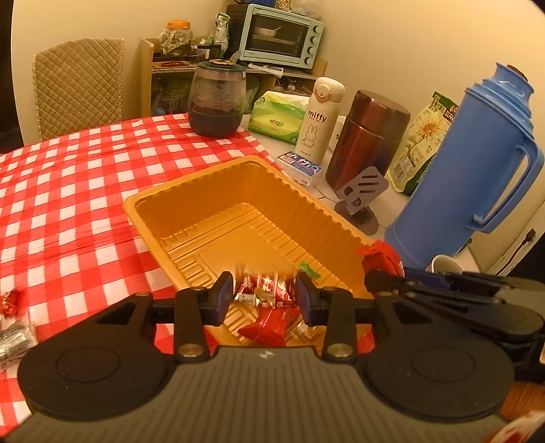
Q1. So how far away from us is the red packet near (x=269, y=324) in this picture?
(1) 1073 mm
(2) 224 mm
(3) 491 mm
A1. 2

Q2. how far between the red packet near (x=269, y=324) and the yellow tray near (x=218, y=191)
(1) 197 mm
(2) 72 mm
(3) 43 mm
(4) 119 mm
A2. 1

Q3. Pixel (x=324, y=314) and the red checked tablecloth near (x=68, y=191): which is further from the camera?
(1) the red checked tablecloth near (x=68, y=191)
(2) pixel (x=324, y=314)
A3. 1

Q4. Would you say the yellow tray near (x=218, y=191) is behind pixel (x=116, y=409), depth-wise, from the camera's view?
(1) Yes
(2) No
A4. 1

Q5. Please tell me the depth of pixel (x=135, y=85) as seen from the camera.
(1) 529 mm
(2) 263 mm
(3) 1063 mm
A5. 3

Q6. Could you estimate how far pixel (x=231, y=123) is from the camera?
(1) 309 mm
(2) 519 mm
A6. 2

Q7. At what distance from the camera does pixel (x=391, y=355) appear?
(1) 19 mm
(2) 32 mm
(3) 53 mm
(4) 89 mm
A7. 3

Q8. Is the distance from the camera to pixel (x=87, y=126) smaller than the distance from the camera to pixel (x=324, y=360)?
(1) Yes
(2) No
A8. 2

